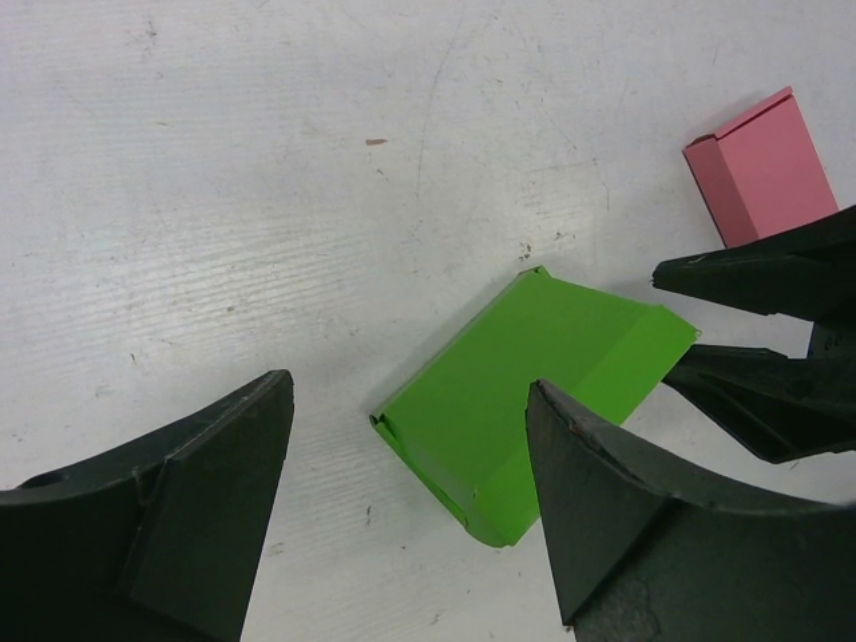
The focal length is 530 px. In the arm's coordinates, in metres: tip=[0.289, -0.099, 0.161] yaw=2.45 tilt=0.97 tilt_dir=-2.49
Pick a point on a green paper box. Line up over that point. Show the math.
Green paper box: pixel (605, 347)
Where the gripper would land: (335, 370)
Error right in the picture ≈ 0.106 m
Error up in the picture ≈ 0.013 m
Picture right, in the arm's axes = (cos(yaw), sin(yaw)) = (cos(2.45), sin(2.45)) = (-0.770, 0.638)
Picture up, in the arm's axes = (-sin(yaw), cos(yaw)) = (-0.638, -0.770)
Move = error right × picture right + error up × picture up = 0.106 × (-0.770, 0.638) + 0.013 × (-0.638, -0.770) = (-0.090, 0.058) m
Goal = tip + move = (0.289, -0.099) + (-0.090, 0.058) = (0.199, -0.041) m
Length of the move = √((-0.090)² + 0.058²) = 0.107 m
Lined up already (within 0.02 m)? 0.107 ≥ 0.02, so no
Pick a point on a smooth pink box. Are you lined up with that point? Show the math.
Smooth pink box: pixel (756, 167)
Where the gripper would land: (335, 370)
Error right in the picture ≈ 0.276 m
Error up in the picture ≈ 0.137 m
Picture right, in the arm's axes = (cos(yaw), sin(yaw)) = (cos(2.45), sin(2.45)) = (-0.770, 0.638)
Picture up, in the arm's axes = (-sin(yaw), cos(yaw)) = (-0.638, -0.770)
Move = error right × picture right + error up × picture up = 0.276 × (-0.770, 0.638) + 0.137 × (-0.638, -0.770) = (-0.300, 0.071) m
Goal = tip + move = (0.289, -0.099) + (-0.300, 0.071) = (-0.011, -0.028) m
Length of the move = √((-0.300)² + 0.071²) = 0.308 m
Lined up (within 0.02 m)? 0.308 ≥ 0.02, so no
